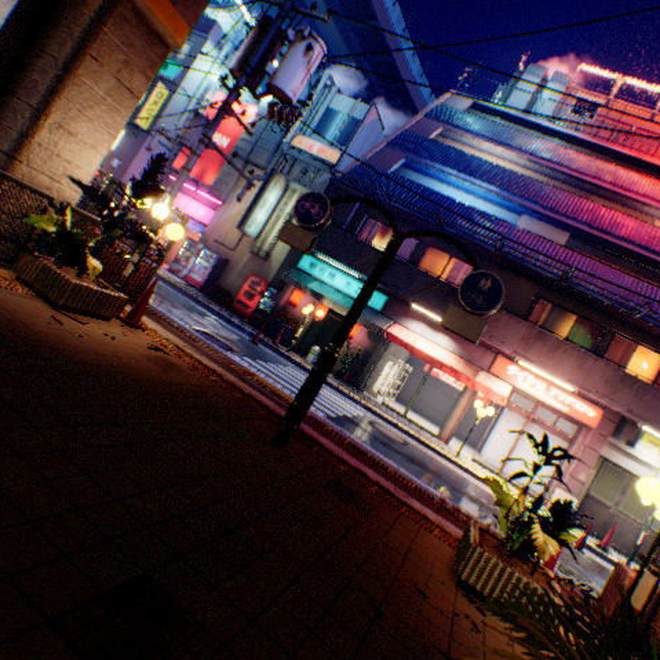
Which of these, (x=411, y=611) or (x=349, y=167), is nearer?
(x=411, y=611)

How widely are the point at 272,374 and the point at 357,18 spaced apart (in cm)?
3562

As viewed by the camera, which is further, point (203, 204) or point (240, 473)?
point (203, 204)

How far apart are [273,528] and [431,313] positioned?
1406 centimetres

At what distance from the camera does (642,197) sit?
60.5 ft

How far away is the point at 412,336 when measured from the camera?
17.4 meters

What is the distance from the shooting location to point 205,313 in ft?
57.1

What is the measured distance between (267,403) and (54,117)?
17.9 ft

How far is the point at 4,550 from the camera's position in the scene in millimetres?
2225

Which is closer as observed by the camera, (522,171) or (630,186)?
(630,186)

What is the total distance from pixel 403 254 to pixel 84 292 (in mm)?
14426

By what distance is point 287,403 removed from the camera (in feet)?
30.1

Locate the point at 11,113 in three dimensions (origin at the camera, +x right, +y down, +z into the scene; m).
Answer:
(-4.68, -3.21, 6.89)

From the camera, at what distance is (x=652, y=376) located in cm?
1536

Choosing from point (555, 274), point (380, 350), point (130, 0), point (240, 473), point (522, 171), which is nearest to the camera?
point (240, 473)

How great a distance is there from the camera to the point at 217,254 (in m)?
22.4

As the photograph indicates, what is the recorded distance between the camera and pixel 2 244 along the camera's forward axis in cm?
669

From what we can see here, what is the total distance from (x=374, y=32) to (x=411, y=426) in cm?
3467

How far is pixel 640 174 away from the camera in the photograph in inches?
839

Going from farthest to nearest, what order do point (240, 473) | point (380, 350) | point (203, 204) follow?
point (203, 204) → point (380, 350) → point (240, 473)

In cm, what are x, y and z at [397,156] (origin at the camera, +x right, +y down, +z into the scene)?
(318, -806, 2013)

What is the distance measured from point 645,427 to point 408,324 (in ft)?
29.4

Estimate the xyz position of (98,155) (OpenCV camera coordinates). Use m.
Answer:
(-3.94, -3.01, 7.87)
